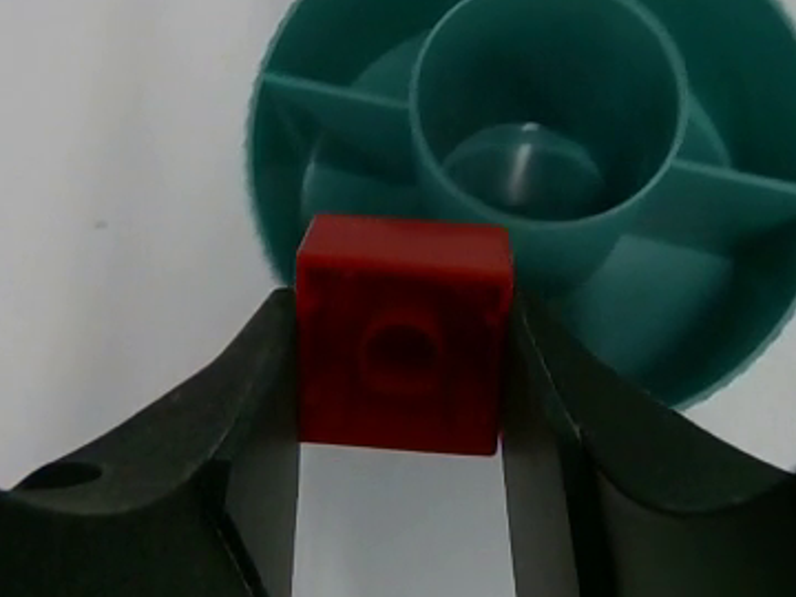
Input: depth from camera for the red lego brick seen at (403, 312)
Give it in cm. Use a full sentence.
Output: The red lego brick seen at (403, 312) is at a depth of 12.5 centimeters.
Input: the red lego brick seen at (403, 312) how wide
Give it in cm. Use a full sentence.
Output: The red lego brick seen at (403, 312) measures 3.0 centimeters across.
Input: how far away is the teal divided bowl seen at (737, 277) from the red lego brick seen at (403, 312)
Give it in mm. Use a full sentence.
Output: From the red lego brick seen at (403, 312) to the teal divided bowl seen at (737, 277) it is 162 millimeters.
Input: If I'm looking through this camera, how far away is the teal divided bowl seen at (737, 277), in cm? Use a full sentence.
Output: The depth of the teal divided bowl seen at (737, 277) is 25.5 centimeters.
